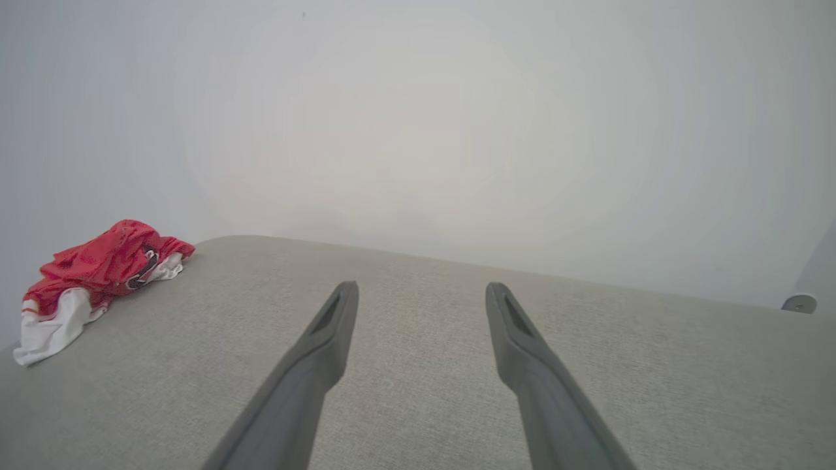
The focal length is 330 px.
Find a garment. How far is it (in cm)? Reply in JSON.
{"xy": [96, 271], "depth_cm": 37.8}
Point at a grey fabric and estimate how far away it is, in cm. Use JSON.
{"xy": [703, 374], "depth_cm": 25.4}
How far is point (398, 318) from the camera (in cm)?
33.5
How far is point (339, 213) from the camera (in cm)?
66.4
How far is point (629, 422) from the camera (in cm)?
22.2
